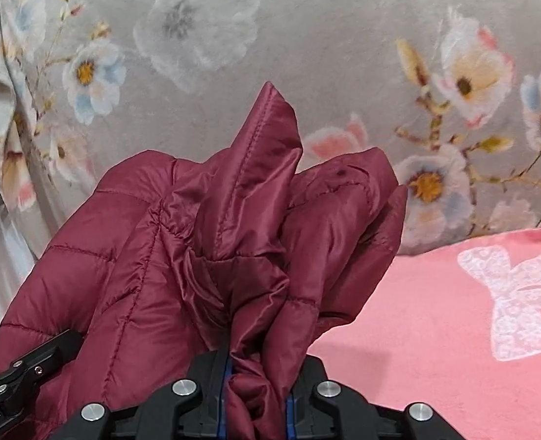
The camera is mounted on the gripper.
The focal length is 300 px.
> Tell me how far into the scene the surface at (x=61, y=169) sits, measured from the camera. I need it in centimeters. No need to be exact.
Approx. 59 centimeters.
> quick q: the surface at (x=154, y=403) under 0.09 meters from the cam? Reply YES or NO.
YES.
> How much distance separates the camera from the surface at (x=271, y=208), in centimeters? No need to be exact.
Approx. 13 centimeters.
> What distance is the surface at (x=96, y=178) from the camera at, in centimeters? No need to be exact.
Approx. 57 centimeters.
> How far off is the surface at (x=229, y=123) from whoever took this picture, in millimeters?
Approx. 460 millimeters.
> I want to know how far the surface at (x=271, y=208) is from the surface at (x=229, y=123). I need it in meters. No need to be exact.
Approx. 0.37 meters.
